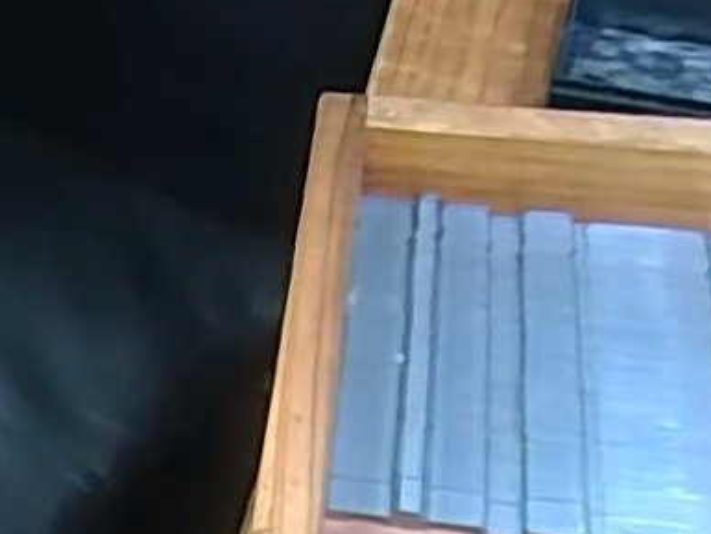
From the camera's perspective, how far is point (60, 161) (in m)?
0.890

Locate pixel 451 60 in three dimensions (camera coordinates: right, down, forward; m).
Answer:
(0.028, -0.063, 0.397)

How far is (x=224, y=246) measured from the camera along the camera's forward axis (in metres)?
0.839

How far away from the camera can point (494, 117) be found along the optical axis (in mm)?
325

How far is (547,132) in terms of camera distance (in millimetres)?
324

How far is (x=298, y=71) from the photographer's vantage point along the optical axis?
0.919m

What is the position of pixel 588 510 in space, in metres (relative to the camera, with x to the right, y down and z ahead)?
(0.047, 0.050, 0.280)

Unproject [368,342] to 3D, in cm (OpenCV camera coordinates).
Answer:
(0.2, 1.8, 30.9)

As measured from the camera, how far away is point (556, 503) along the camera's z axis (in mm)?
280

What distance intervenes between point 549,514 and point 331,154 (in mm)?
95

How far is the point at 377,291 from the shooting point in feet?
1.045

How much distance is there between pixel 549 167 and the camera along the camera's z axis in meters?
0.327

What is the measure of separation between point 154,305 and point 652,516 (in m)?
0.562

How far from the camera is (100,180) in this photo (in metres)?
0.880
